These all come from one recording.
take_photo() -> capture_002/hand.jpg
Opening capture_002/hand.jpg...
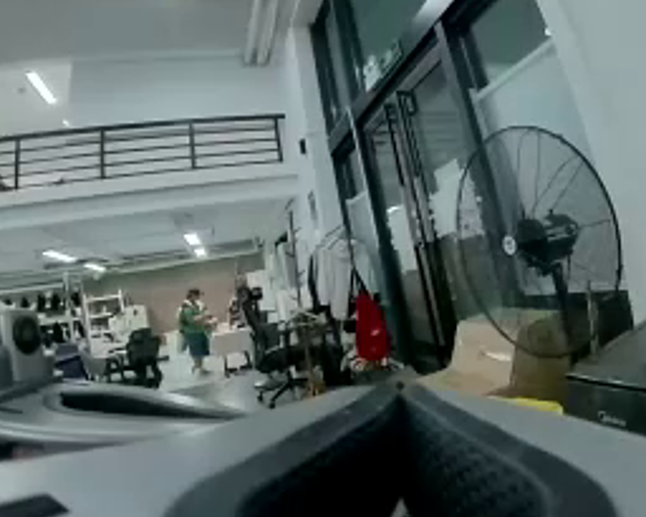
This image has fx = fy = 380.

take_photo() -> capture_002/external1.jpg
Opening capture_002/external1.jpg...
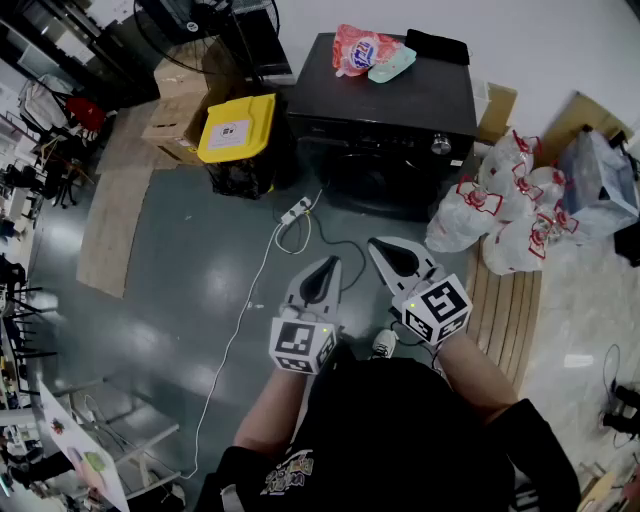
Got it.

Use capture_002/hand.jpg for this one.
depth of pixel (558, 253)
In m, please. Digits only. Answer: 1.12
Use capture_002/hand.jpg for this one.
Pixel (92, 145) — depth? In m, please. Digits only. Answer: 4.89
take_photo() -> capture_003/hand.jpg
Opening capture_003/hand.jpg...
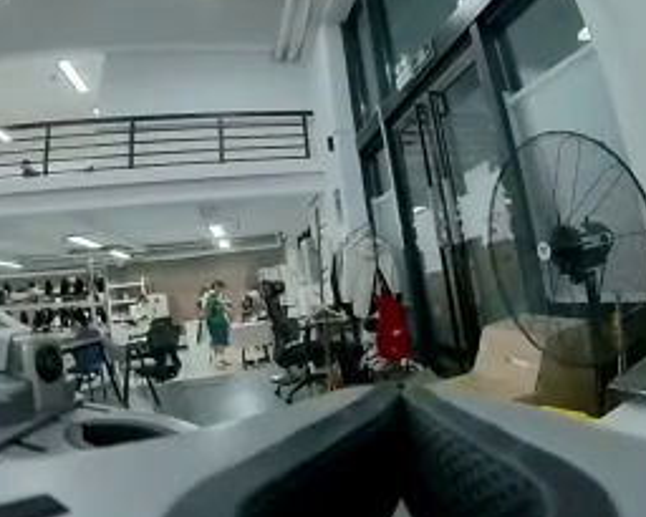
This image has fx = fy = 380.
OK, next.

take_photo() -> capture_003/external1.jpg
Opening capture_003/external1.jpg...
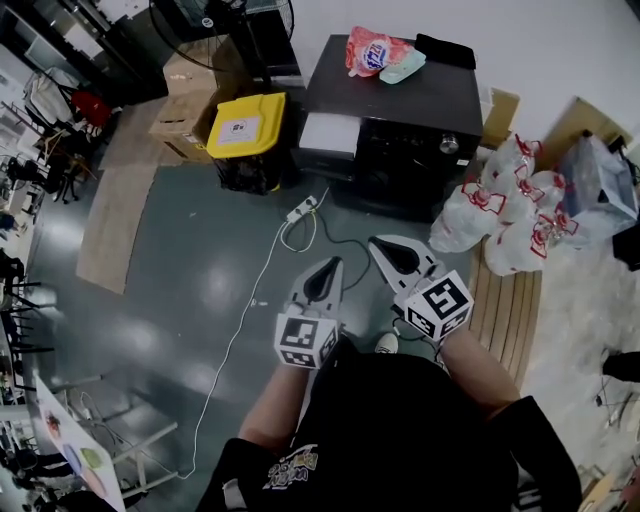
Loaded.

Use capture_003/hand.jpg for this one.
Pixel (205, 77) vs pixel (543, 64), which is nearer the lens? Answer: pixel (543, 64)
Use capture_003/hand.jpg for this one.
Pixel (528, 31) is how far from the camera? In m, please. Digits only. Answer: 1.82
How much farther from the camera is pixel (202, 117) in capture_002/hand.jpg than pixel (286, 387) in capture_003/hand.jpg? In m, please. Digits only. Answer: 1.22
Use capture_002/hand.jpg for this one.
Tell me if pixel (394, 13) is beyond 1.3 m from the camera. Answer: yes
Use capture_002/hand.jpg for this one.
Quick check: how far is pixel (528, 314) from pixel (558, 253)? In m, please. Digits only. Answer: 0.60
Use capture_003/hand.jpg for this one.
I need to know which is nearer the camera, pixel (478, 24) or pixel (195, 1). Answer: pixel (478, 24)
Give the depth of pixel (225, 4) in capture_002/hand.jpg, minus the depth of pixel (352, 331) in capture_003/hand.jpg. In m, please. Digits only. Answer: 1.11
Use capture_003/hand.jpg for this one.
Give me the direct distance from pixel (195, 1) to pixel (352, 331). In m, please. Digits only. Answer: 4.88
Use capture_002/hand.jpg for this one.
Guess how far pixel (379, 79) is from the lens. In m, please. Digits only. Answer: 3.03
